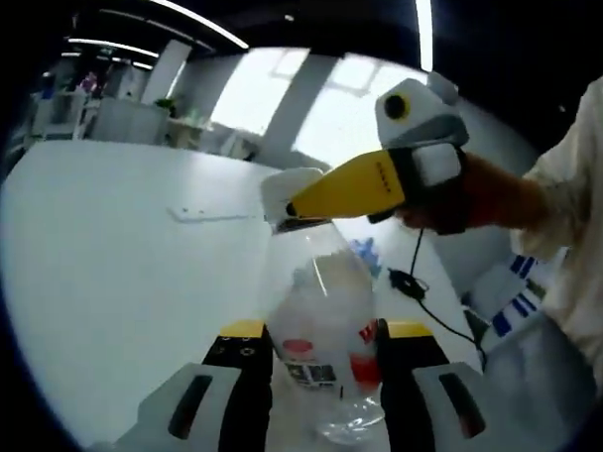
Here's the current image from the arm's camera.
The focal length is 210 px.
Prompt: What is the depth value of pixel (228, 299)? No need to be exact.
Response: about 0.2 meters

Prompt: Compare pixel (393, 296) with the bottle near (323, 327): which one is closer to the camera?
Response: the bottle near (323, 327)

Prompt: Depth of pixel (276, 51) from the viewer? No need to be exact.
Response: about 2.9 meters

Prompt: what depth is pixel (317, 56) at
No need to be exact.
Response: about 2.6 meters

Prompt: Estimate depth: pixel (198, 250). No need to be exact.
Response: about 0.3 meters

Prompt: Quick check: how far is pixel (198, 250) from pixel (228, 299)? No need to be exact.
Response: about 0.1 meters

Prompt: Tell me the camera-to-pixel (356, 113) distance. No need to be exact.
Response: about 2.4 meters

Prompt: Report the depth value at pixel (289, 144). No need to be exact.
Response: about 2.9 meters

